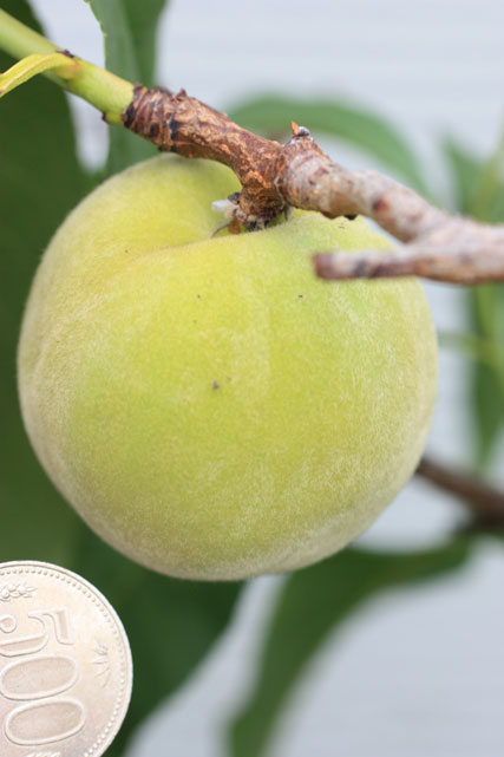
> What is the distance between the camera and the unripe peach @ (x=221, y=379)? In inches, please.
The depth is 6.4 in.
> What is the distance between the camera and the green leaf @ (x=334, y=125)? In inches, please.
The depth is 10.4 in.
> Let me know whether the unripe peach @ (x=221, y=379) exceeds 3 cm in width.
yep
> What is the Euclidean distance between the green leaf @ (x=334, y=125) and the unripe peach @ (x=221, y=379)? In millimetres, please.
It's about 115 mm.
